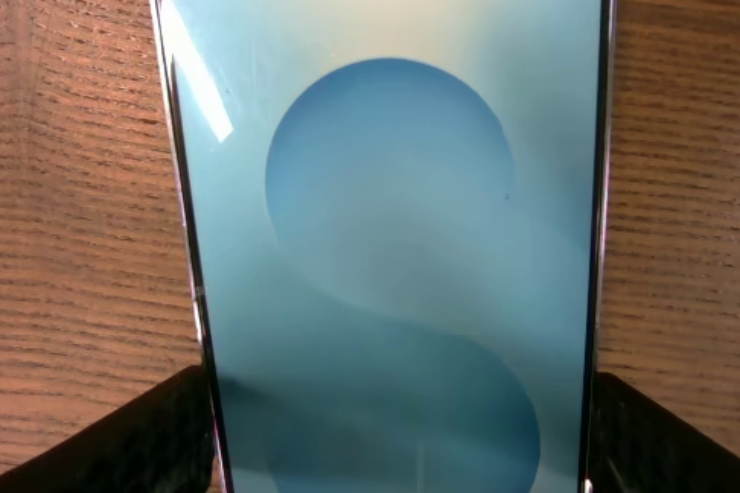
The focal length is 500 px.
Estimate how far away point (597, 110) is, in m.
0.08
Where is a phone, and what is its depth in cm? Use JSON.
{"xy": [385, 72], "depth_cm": 7.6}
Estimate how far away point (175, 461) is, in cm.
8.1
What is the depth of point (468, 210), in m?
0.08
